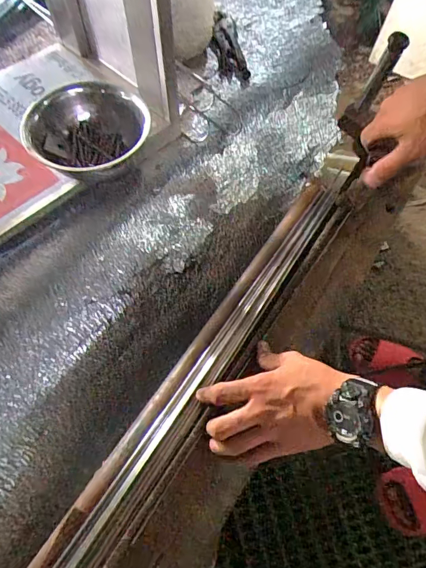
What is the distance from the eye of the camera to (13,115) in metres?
0.591

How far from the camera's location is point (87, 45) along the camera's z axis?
0.620 m

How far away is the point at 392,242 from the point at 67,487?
1.019 meters

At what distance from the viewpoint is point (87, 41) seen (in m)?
0.615

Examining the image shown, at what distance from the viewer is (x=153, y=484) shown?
0.399 metres

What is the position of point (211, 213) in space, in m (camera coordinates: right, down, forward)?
(-0.003, -0.109, 0.623)

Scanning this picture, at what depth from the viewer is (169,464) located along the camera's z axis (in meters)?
0.403

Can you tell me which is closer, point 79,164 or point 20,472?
point 20,472

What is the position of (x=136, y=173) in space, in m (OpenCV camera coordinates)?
(-0.107, -0.155, 0.566)

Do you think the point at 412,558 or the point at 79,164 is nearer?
the point at 79,164

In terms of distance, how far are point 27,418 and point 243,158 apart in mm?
481

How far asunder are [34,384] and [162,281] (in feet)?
0.700

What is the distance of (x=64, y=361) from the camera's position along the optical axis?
51.5cm

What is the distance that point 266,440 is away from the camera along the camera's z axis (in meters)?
0.377

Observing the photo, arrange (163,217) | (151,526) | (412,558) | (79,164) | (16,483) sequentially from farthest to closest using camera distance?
(412,558), (163,217), (79,164), (16,483), (151,526)

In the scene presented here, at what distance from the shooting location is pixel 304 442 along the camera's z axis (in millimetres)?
376

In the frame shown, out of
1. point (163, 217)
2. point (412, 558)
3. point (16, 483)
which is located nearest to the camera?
point (16, 483)

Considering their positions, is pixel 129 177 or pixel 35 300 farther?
pixel 129 177

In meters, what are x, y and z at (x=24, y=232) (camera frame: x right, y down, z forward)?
(-0.234, -0.064, 0.502)

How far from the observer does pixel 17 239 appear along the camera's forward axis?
1.633ft

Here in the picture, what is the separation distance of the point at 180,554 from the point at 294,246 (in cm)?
37.3

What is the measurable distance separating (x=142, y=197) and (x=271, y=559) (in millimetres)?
735

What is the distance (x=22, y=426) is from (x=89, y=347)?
11.8 centimetres
